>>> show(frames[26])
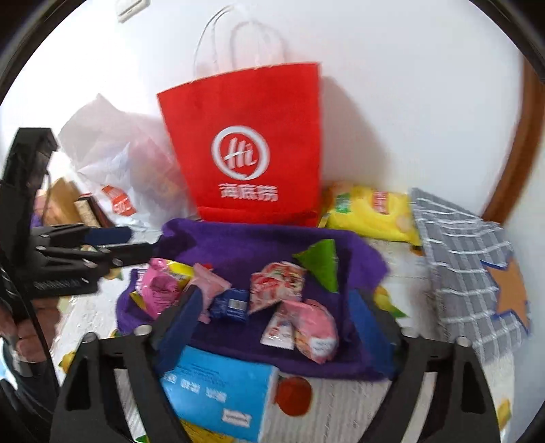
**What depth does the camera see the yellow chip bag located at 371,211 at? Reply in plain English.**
The camera is 33.3 cm from the yellow chip bag located at 371,211.

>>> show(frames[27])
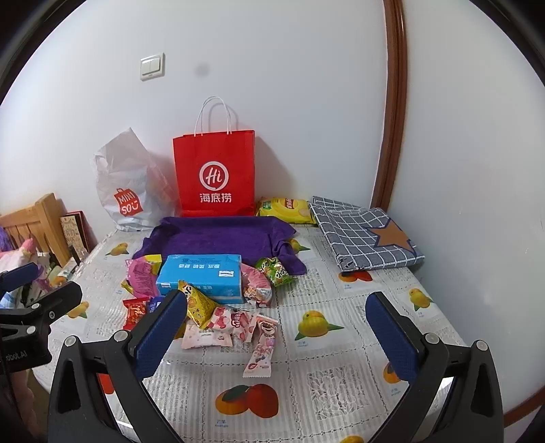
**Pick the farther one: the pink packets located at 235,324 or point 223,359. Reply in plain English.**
The pink packets located at 235,324 is farther.

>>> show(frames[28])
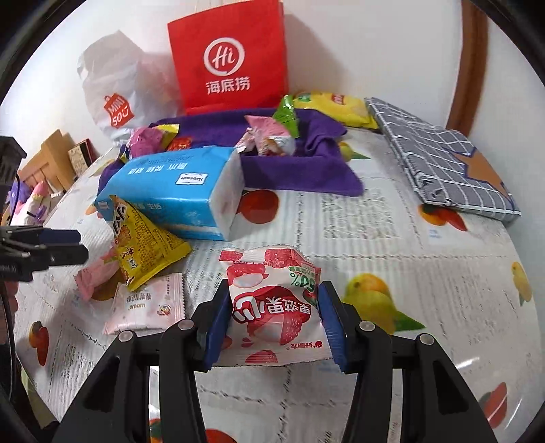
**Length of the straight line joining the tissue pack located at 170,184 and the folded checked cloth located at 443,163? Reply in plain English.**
~37.3 cm

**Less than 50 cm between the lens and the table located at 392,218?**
Yes.

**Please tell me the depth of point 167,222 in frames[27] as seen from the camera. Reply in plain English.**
Its depth is about 55.0 cm.

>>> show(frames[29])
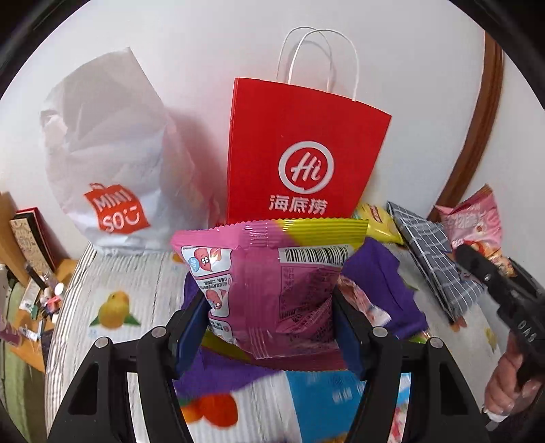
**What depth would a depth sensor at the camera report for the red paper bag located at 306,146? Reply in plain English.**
Maybe 26.9 cm.

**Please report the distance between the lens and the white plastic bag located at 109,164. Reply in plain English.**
The camera is 17.7 cm from the white plastic bag located at 109,164.

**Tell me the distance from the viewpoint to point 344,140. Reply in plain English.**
It's roughly 26.3 cm from the lens.

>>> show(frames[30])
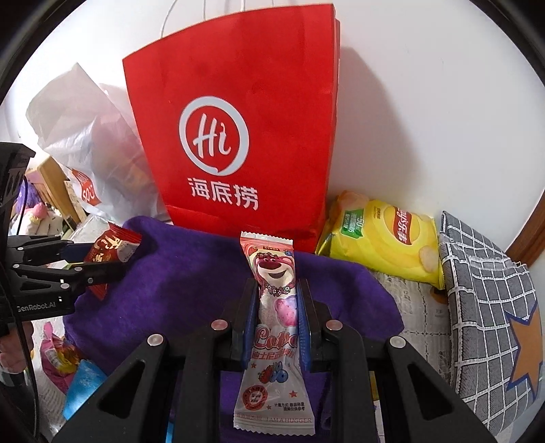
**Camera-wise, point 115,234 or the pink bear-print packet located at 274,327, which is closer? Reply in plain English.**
That would be the pink bear-print packet located at 274,327.

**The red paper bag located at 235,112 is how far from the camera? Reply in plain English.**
Around 15.6 cm.

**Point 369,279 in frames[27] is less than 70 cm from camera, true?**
Yes.

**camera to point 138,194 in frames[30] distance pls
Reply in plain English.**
Depth: 27.4 cm.

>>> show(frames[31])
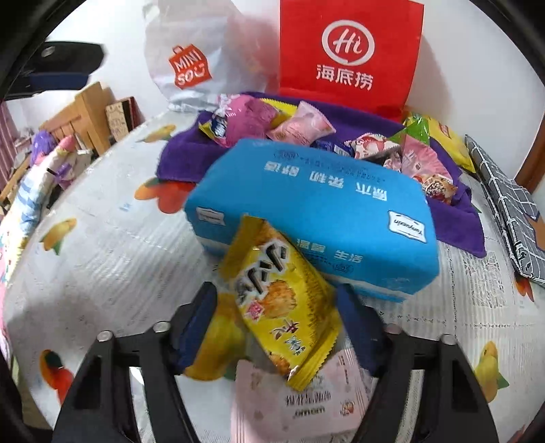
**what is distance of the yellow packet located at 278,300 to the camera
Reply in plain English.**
It's 9.3 cm away.

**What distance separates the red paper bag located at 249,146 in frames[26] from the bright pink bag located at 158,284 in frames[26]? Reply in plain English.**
Looks like 22.1 cm.

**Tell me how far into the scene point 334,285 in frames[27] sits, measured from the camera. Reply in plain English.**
Approximately 41.4 cm.

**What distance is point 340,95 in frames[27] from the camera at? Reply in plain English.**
Roughly 54.6 cm.

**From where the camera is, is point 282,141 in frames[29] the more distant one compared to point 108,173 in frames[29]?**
Yes.

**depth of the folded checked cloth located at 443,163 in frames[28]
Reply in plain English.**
The folded checked cloth located at 443,163 in frames[28] sits about 24.5 cm away.

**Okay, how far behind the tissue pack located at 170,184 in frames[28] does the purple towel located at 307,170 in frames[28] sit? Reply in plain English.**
5.8 cm behind.

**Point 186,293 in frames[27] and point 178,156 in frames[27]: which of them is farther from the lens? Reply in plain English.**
point 178,156 in frames[27]

